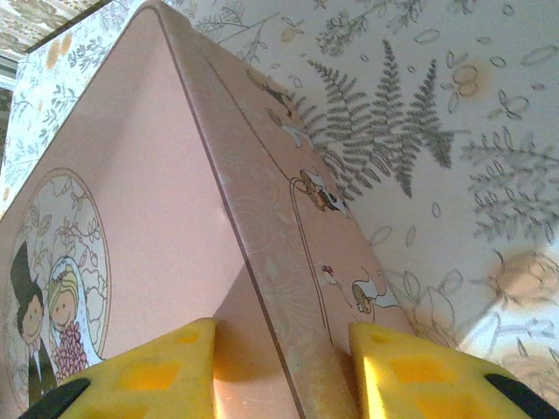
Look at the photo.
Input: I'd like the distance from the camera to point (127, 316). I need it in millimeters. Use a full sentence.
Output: The camera is separated from point (127, 316) by 120 millimeters.
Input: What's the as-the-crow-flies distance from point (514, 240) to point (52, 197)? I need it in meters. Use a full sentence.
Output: In the real scene, point (514, 240) and point (52, 197) are separated by 0.203 meters, point to point.
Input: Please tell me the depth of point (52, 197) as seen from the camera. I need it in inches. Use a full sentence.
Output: The distance between the lens and point (52, 197) is 6.5 inches.
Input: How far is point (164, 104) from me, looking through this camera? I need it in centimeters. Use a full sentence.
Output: Along the camera's viewing axis, point (164, 104) is 11.8 centimeters out.
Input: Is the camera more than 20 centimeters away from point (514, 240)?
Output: no
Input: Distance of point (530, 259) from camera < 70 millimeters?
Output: no
